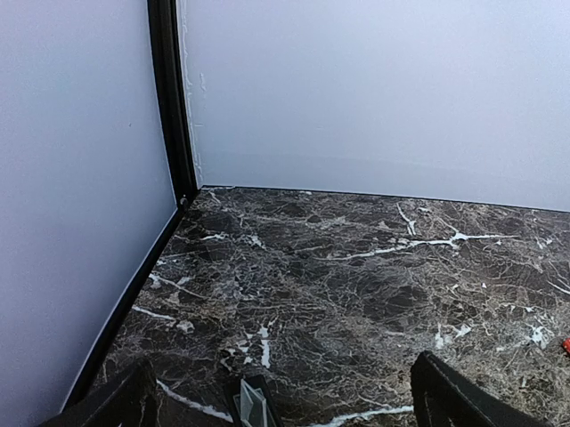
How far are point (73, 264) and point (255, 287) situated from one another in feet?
0.568

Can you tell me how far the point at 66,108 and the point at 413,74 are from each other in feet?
1.320

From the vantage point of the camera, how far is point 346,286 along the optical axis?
0.926ft

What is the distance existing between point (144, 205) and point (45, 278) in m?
0.182

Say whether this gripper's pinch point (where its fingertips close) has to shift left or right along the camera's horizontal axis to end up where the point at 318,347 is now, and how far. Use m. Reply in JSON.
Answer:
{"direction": "right", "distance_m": 0.030}

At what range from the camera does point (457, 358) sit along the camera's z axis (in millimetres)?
204

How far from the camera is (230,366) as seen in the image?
0.214m

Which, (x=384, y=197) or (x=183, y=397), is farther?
(x=384, y=197)

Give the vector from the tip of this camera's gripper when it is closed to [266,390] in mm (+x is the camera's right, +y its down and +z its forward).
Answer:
(-10, 62, 88)

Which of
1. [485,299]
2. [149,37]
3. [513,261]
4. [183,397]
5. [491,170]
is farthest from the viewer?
[491,170]

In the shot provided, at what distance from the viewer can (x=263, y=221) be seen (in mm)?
371

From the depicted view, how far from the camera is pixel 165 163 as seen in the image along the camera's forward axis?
0.421 metres

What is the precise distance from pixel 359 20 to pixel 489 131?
0.249 m

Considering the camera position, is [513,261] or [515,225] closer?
[513,261]

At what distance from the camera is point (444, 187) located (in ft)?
1.409

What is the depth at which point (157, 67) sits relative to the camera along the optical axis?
36.3 centimetres

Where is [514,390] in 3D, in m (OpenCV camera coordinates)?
(0.194, 0.144, 0.168)

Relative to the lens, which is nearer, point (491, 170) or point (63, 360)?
point (63, 360)

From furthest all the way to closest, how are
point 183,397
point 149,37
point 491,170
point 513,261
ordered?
point 491,170, point 149,37, point 513,261, point 183,397

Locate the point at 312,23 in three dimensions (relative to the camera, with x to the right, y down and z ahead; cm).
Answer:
(4.4, -24.3, 33.5)

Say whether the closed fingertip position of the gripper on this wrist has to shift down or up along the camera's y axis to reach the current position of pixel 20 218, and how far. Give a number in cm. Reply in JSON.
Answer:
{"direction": "up", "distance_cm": 5.1}

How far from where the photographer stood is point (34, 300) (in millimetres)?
180

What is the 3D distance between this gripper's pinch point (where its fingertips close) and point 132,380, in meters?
0.049

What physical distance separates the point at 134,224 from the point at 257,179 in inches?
7.96

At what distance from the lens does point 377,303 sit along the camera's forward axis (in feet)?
0.857

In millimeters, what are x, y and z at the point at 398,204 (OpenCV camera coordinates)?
(167, -15, 400)

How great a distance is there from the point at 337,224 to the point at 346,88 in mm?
181
